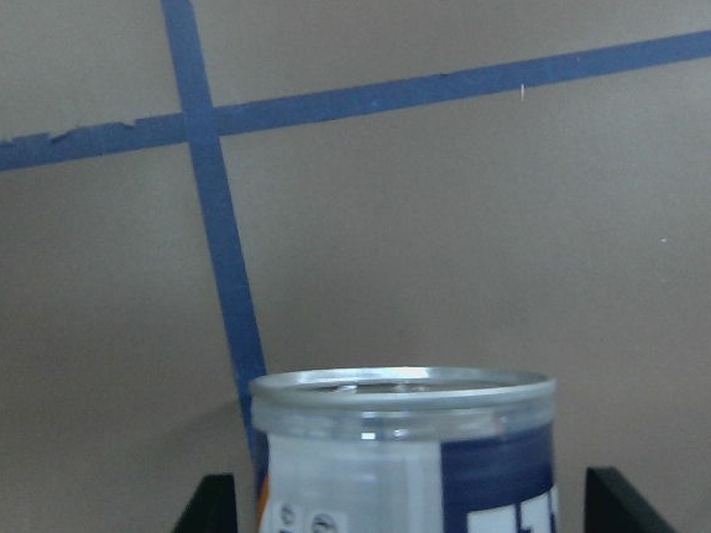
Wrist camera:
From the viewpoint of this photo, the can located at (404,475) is 5.4 in away.
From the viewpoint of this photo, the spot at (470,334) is 7.4 in away.
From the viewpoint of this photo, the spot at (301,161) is 7.4 in away.
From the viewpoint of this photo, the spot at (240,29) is 7.5 in away.
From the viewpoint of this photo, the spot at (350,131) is 7.5 in away.
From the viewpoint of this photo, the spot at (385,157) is 7.5 in away.
